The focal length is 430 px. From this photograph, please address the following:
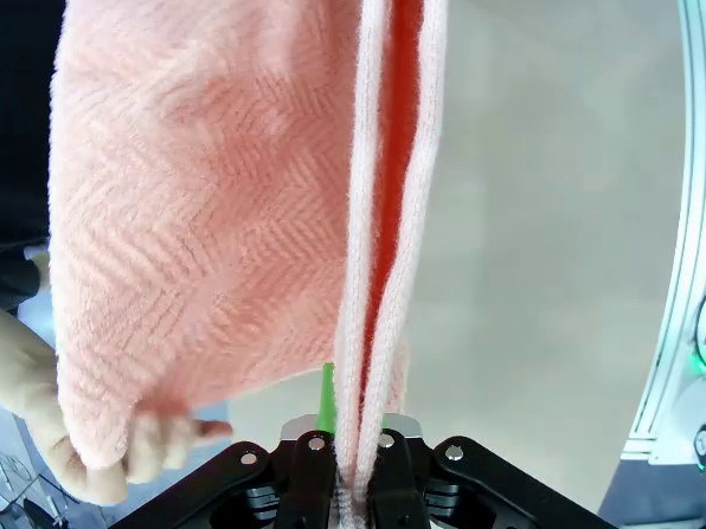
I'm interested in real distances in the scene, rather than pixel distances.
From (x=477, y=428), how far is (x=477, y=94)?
422mm

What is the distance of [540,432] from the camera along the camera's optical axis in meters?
0.507

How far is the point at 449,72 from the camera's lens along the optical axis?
447 mm

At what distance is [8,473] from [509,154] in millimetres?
4404

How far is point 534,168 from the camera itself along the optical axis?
0.446 m

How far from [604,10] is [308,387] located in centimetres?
62.7

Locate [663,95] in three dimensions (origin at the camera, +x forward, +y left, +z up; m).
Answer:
(0.381, -0.363, 0.201)

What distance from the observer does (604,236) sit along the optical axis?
439 millimetres

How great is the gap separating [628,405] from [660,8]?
0.509 metres

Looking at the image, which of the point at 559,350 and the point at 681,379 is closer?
the point at 559,350

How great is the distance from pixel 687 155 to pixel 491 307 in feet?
1.340

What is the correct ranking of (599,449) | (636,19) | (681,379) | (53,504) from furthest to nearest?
(53,504)
(681,379)
(599,449)
(636,19)

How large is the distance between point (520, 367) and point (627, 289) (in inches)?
6.50

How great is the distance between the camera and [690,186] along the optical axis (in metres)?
0.506

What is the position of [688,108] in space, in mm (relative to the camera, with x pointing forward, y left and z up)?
(480, -511, 243)

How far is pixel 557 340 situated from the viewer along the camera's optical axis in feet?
1.570

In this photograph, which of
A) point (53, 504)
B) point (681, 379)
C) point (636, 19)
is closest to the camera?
point (636, 19)

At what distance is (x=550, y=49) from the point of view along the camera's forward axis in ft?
1.346

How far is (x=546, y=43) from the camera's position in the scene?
410 mm

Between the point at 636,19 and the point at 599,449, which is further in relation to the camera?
the point at 599,449

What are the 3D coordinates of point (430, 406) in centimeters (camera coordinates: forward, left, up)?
(54.1, -10.3, -18.8)

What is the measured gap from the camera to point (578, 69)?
1.334 feet
